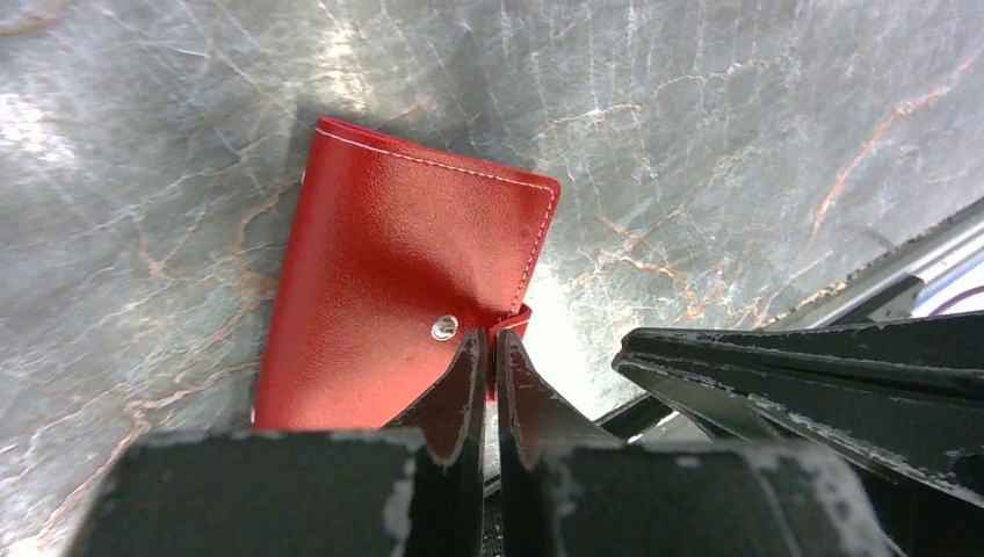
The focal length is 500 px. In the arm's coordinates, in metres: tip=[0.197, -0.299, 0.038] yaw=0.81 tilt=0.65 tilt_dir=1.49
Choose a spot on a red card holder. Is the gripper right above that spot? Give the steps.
Red card holder: at (421, 221)
Where the gripper would land: (479, 329)
Offset right in the image ≈ -0.015 m
Offset up in the image ≈ 0.038 m
Image right, in the arm's axes = (cos(yaw), sin(yaw)) = (cos(0.81), sin(0.81)) = (0.689, 0.724)
Image up, in the arm's axes = (-sin(yaw), cos(yaw)) = (-0.724, 0.689)
Move = offset right * image right + offset up * image up = -0.015 * (0.689, 0.724) + 0.038 * (-0.724, 0.689) = (-0.038, 0.015) m
New position = tip + move = (0.197, -0.299) + (-0.038, 0.015) = (0.159, -0.284) m
Distance to move = sqrt((-0.038)^2 + 0.015^2) = 0.041 m
Lined up (within 0.02 m)? 0.041 >= 0.02, so no
